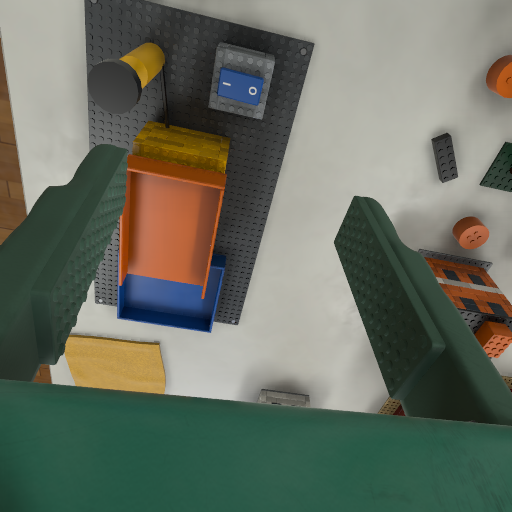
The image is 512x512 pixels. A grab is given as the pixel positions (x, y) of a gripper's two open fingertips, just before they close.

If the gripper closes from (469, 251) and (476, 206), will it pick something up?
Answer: No

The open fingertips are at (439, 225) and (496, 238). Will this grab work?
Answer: Yes

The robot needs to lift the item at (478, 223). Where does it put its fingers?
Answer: [[442, 225], [495, 236]]

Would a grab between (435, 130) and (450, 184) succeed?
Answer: Yes

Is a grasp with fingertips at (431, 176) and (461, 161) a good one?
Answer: Yes

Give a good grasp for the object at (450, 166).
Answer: [[424, 165], [463, 150]]

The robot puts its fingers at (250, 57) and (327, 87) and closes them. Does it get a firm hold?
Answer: No

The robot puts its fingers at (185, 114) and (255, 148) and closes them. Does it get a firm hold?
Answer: No

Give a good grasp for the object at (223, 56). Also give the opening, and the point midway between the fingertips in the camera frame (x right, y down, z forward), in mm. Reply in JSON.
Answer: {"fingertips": [[201, 70], [280, 89]], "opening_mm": 70, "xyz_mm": [-13, -154, 340]}

